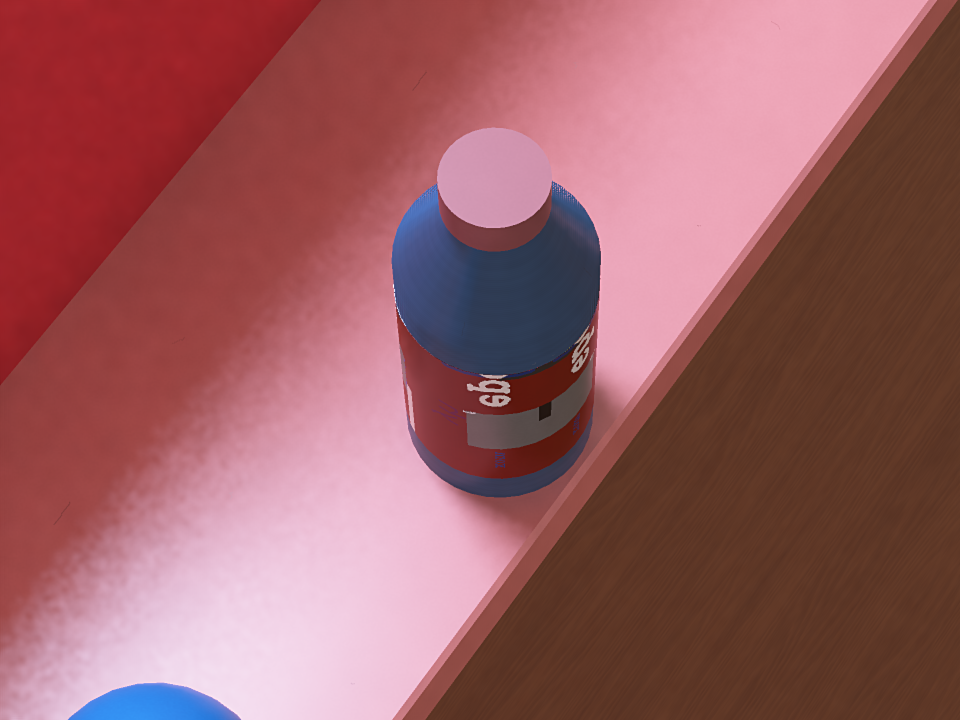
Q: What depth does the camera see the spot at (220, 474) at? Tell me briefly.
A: It's about 82.9 centimeters away.
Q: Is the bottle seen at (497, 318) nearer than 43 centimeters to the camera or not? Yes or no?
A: No.
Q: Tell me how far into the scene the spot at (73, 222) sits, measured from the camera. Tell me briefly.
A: Looks like 82.7 centimeters.
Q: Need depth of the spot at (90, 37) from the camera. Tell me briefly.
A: About 77.1 centimeters from the camera.
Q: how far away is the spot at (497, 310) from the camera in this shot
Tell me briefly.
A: Estimated at 72.3 centimeters.
